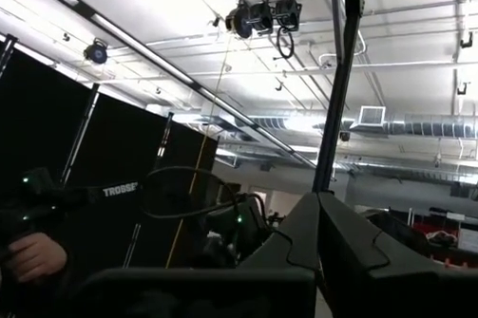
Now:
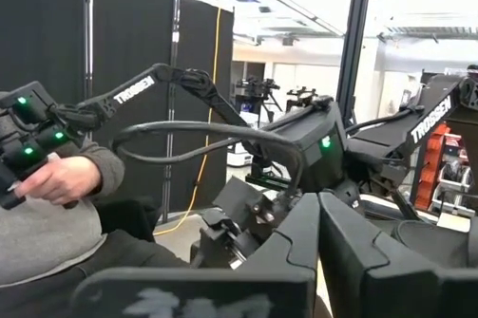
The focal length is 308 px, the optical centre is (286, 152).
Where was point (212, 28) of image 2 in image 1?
[196, 149]
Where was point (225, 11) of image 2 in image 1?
[210, 139]
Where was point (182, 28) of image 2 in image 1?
[169, 145]
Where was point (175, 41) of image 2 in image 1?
[159, 155]
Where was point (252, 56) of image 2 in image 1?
[229, 177]
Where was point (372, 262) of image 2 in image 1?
on the gripper
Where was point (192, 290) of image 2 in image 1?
on the gripper
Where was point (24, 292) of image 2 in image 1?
out of view
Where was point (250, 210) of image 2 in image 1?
moved
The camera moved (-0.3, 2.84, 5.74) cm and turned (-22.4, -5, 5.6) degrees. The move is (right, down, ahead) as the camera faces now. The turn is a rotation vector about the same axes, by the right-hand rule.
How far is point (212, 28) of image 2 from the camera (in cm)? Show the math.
In image 1: (196, 149)
Lens distortion: small
Without the rotation = (196, 149) rotated by (22.4, 5, -5.6) degrees = (213, 32)
Parallax in y = 32 - 28 = 4 px, too small to triangulate
Depth by eye ~ 224.2 cm
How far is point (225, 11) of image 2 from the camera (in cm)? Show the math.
In image 1: (210, 139)
Lens distortion: small
Without the rotation = (210, 139) rotated by (22.4, 5, -5.6) degrees = (225, 18)
Parallax in y = 18 - 11 = 7 px, too small to triangulate
Depth by eye ~ 228.2 cm
